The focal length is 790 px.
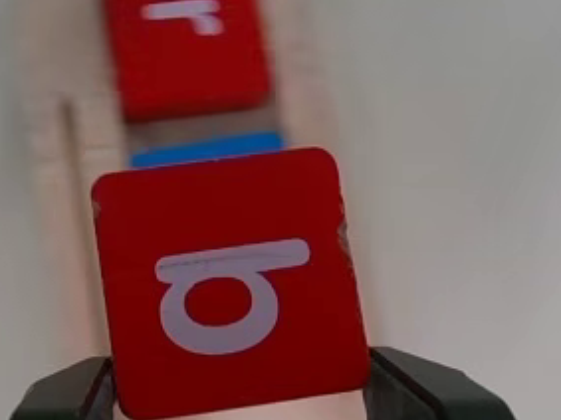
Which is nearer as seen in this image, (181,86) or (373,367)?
(373,367)

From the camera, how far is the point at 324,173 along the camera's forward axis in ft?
0.343

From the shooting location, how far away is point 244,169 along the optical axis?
104mm

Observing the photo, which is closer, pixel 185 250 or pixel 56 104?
pixel 185 250

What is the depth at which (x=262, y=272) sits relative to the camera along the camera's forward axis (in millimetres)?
100

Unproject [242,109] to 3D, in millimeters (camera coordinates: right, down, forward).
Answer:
(-9, -22, 176)

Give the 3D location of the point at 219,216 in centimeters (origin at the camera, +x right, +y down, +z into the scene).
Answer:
(-0.8, 0.1, 10.1)

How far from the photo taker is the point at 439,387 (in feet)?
0.269

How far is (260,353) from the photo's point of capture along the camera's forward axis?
96 mm

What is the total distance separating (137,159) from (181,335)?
0.081 meters

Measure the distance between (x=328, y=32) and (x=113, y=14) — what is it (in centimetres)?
4.8

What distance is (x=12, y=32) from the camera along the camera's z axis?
0.174m

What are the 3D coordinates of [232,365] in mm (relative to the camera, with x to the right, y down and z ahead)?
(-6, 19, 96)

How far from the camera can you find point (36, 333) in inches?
6.02

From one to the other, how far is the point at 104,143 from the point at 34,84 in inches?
0.82

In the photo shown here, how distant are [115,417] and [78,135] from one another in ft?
0.199

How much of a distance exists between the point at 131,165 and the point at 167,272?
7.6cm

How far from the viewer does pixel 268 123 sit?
17.6 centimetres

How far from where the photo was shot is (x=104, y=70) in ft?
0.569

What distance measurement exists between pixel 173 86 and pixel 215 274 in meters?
0.082
